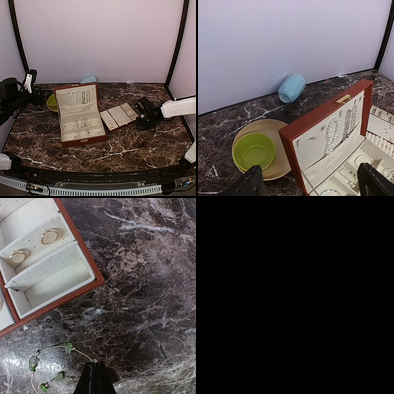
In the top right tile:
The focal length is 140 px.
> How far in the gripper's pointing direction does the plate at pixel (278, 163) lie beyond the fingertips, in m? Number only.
0.181
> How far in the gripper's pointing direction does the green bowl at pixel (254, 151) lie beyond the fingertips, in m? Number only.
0.199
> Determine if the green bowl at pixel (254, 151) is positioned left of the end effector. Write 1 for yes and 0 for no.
1
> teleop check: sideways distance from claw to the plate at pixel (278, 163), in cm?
8.1 left
